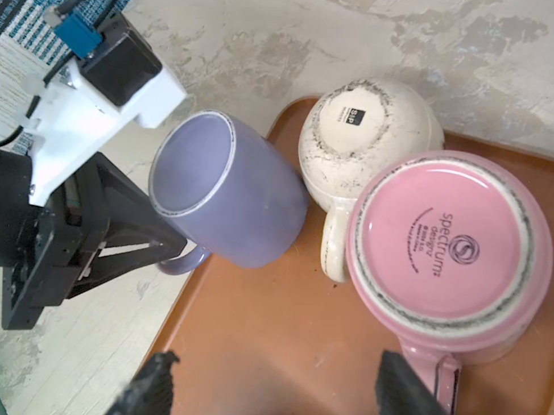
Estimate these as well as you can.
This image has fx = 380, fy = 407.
Of the upside-down pink mug at x=444, y=238 and the upside-down cream marbled mug at x=362, y=132, the object closer to the gripper's fingertips is the upside-down pink mug.
between the lavender mug at x=232, y=190 and the orange tray at x=268, y=337, the one farther from the fingertips is the orange tray.
